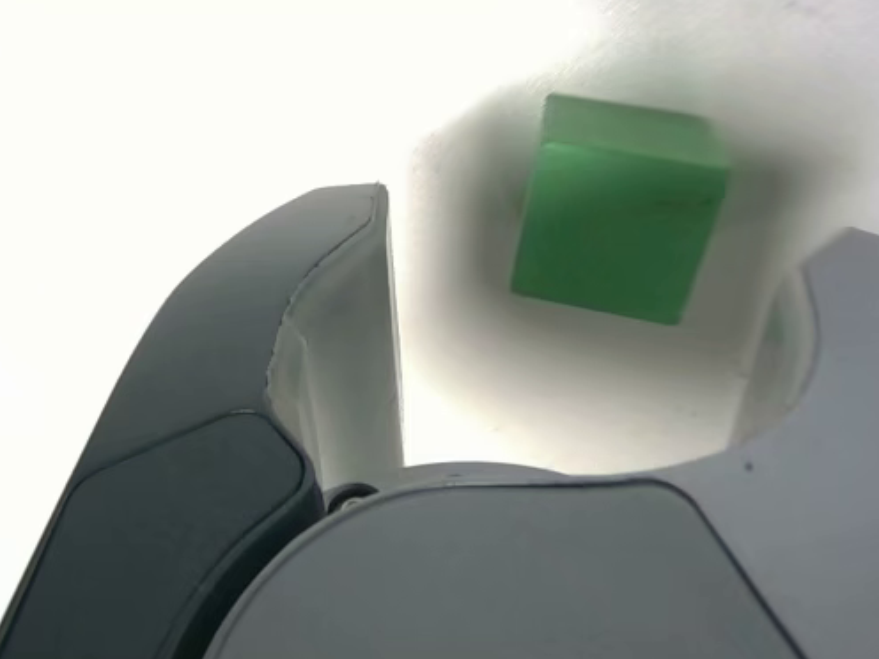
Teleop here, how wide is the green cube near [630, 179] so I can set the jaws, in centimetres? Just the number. 4.0
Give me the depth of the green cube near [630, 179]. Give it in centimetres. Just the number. 14.8
